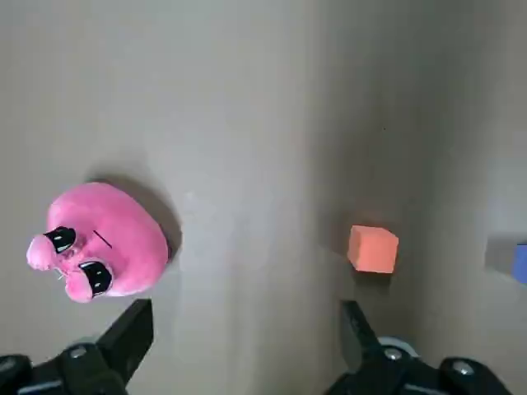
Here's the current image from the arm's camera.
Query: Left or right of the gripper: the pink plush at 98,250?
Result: left
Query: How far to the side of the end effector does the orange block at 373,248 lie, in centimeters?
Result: right by 17.4 centimeters
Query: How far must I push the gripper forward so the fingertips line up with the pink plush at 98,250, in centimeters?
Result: 26.8 centimeters
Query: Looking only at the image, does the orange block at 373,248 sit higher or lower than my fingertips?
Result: higher
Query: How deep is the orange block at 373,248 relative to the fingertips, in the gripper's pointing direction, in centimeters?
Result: 34.7 centimeters
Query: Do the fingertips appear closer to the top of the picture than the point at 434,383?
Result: yes
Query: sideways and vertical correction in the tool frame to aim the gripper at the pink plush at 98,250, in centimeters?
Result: left by 22.3 centimeters; down by 5.0 centimeters
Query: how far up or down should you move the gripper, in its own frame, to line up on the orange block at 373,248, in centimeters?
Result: down by 6.8 centimeters
